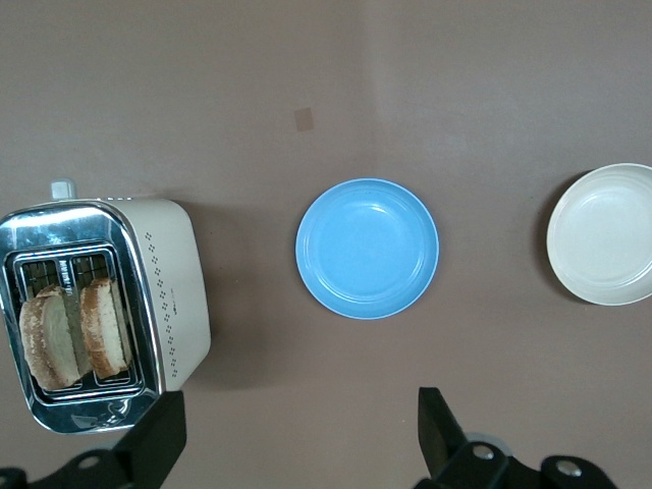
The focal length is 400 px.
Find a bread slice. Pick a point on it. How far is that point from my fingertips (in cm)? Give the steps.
Where the fingertips would meet: at (304, 397), depth: about 16.4 cm
Bread slice: at (100, 308), depth: about 37.3 cm
Ahead = object depth - fingertip depth = 37.3 - 16.4 = 20.9 cm
Right of the fingertips: about -20.7 cm
Down from the fingertips: about -0.6 cm
Straight-line distance = sqrt(ahead^2 + right^2 + down^2) = sqrt(20.9^2 + (-20.7)^2 + (-0.6)^2) = 29.4 cm
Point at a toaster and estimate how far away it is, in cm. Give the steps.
Location: (66, 241)
Opposite edges: (87, 199), (123, 426)
Size in the image = sqrt((123 - 87)^2 + (426 - 199)^2) = 230 px
Real size: about 24.3 cm
Distance from the camera = focal length * real size / size in the image = 400 * 24.3 / 230 = 42.3 cm
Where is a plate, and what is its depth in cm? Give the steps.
Location: (368, 239)
Opposite edges: (295, 248), (438, 248)
Size in the image = 438 - 295 = 143 px
Real size: about 20.0 cm
Distance from the camera = focal length * real size / size in the image = 400 * 20.0 / 143 = 55.9 cm
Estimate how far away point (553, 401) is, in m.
0.599
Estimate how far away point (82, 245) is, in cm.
39.2
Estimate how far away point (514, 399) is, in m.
0.600
